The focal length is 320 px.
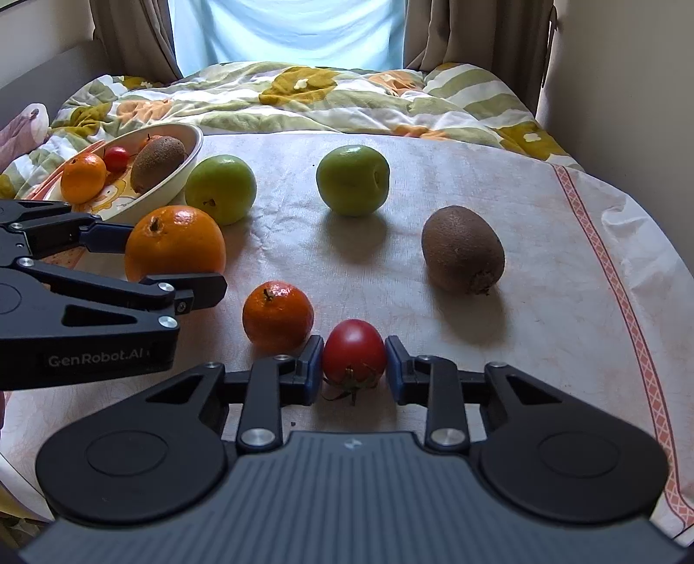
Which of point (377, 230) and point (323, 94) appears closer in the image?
point (377, 230)

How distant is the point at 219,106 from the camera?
2.794 feet

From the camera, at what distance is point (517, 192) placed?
10.85 inches

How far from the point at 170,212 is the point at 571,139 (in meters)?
1.257

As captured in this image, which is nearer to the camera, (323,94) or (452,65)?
(323,94)

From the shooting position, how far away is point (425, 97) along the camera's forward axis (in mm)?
782

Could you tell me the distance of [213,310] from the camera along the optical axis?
0.599 feet

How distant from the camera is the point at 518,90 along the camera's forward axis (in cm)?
110.6

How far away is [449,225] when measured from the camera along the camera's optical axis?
190mm

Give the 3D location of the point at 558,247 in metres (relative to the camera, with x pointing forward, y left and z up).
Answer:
(0.226, -0.171, 0.016)

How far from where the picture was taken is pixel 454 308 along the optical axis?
0.187 m

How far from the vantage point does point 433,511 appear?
0.124ft

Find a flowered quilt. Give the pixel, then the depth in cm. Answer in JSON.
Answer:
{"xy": [303, 100], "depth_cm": 81.9}

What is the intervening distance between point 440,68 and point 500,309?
1.150 meters

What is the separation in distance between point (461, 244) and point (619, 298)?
154 mm

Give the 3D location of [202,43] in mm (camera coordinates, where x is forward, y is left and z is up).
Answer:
(1214, 745, 1127)

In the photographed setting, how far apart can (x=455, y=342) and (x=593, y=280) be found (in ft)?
0.458

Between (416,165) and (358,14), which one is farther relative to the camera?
(358,14)
